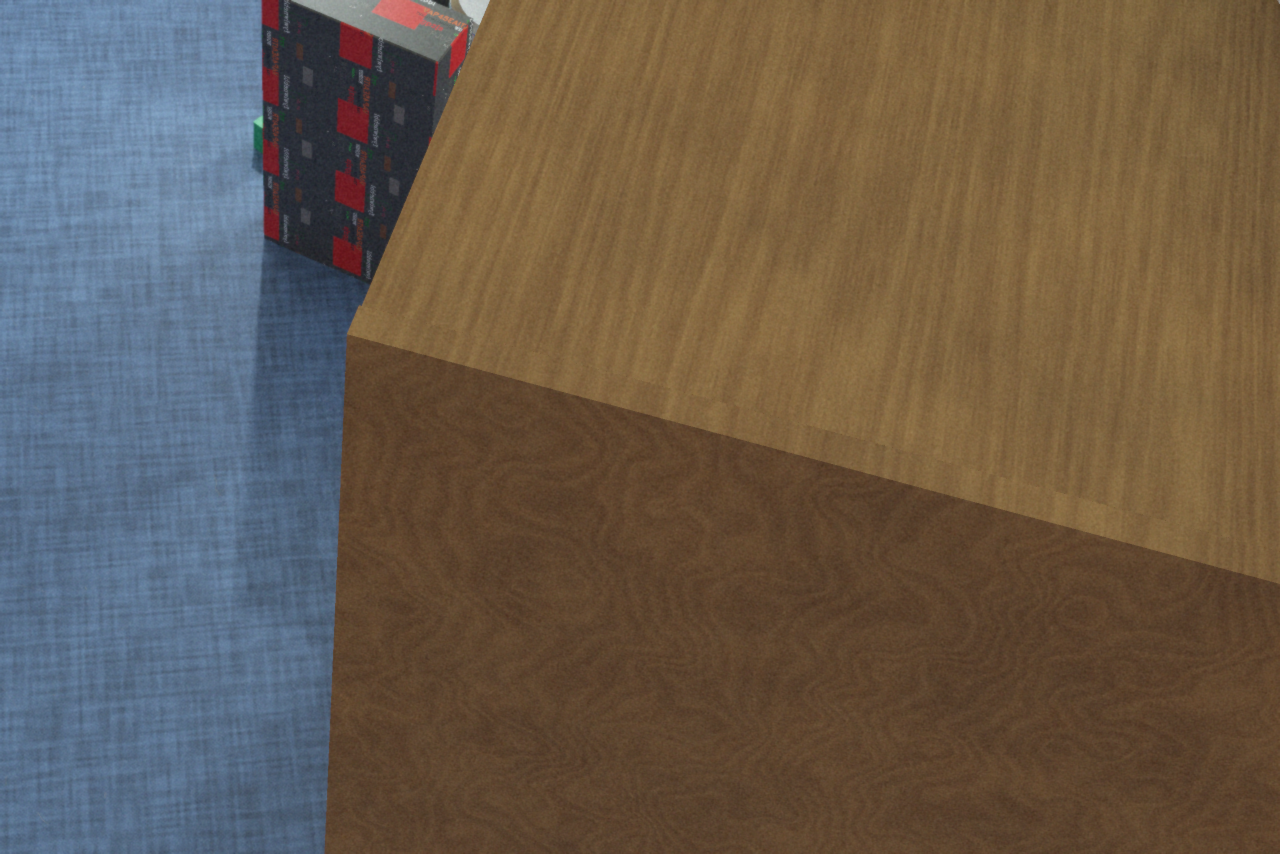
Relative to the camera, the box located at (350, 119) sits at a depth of 97.8 cm.
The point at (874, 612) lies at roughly 44.9 cm from the camera.
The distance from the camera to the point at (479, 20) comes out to 105.4 cm.
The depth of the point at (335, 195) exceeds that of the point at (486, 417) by 60.4 cm.
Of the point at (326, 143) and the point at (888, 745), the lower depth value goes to the point at (888, 745).
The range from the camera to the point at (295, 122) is 99.7 cm.
